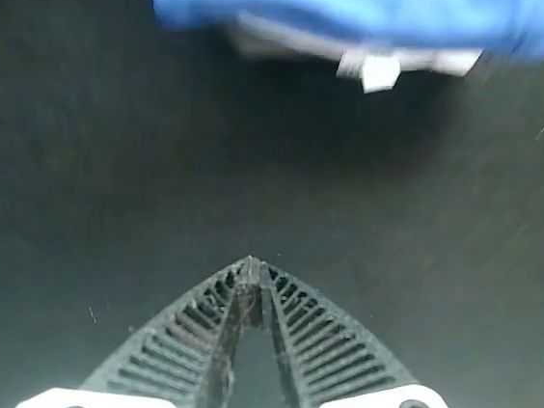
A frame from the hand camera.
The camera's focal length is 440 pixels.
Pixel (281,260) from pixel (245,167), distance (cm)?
about 5.5 centimeters
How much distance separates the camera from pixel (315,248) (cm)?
about 23.9 centimeters
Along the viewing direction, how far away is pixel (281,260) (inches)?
about 9.3 inches
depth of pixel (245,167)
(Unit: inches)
about 9.6 inches
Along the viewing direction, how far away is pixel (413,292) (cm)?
about 23.9 centimeters
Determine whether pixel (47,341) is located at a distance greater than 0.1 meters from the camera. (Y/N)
Y
